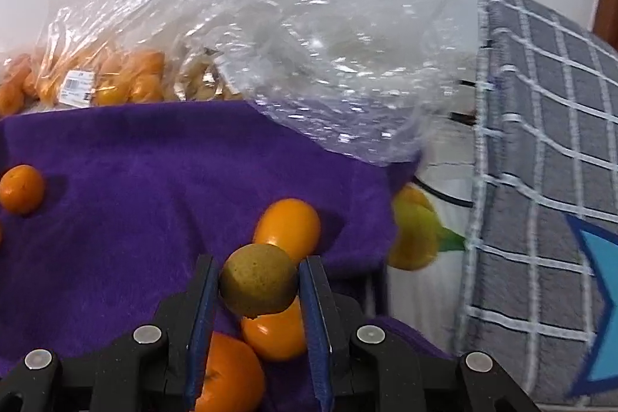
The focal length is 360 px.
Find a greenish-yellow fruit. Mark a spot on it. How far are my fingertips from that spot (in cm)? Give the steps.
Where the fingertips would meet: pixel (261, 273), depth ≈ 12.9 cm
Greenish-yellow fruit: pixel (259, 280), depth ≈ 11.2 cm
Ahead = object depth − fingertip depth = 11.2 − 12.9 = -1.7 cm
Right of the fingertips ≈ -0.1 cm
Down from the fingertips ≈ -0.3 cm
Straight-line distance = √(ahead² + right² + down²) = √((-1.7)² + (-0.1)² + (-0.3)²) = 1.7 cm
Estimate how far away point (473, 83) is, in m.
0.28
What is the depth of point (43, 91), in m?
0.35
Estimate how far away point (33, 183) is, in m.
0.23
